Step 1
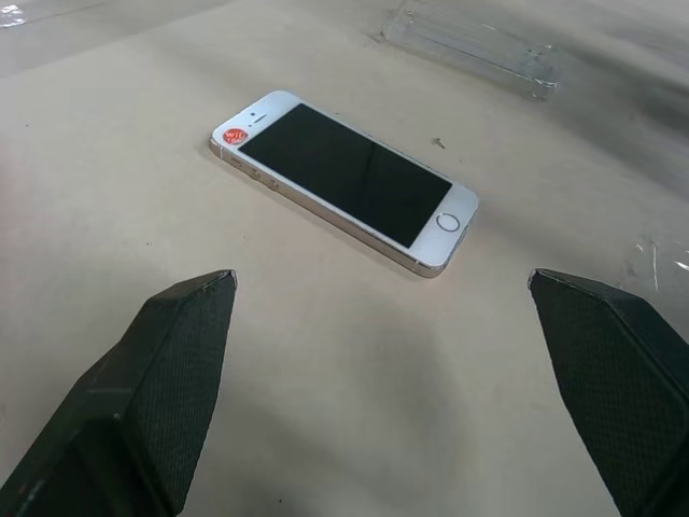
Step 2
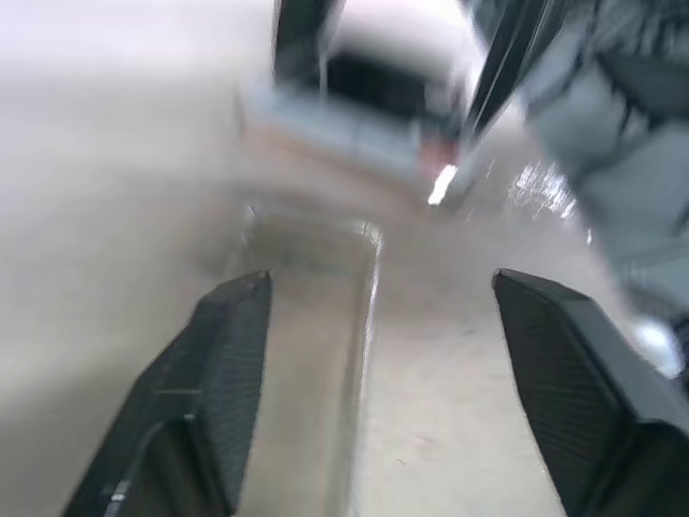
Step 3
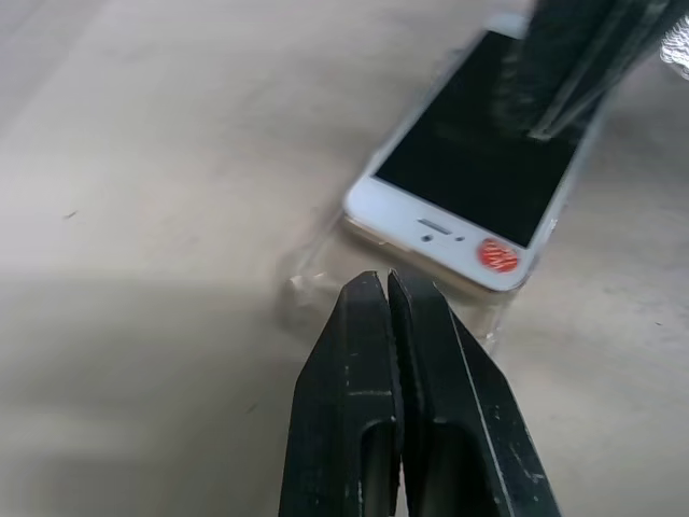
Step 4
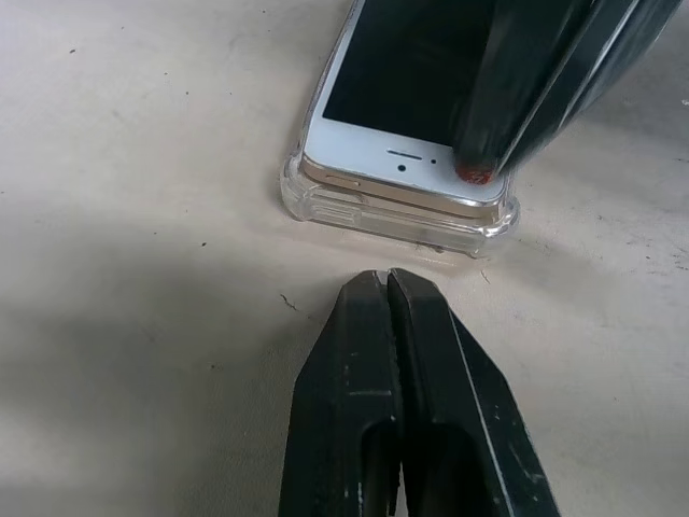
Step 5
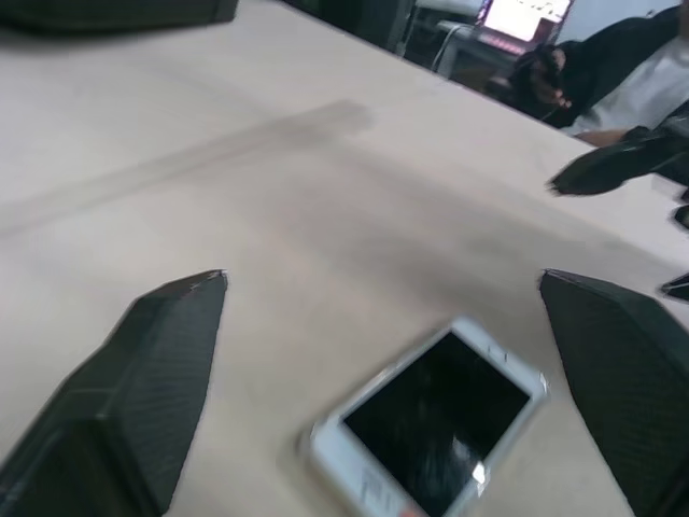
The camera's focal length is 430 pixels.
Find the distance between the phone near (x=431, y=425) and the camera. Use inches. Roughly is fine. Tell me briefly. About 7 in.
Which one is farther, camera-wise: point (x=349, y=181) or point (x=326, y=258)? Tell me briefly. Probably point (x=349, y=181).
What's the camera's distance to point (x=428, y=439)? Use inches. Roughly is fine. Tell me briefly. Close to 7 in.
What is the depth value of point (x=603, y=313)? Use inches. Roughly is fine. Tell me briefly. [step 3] Somewhere near 5 in.
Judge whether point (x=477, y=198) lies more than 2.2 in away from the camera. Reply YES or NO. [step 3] YES.
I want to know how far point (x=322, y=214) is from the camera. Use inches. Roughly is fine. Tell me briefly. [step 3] Estimated at 6 in.
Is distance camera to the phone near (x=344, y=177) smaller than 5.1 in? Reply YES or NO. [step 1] NO.
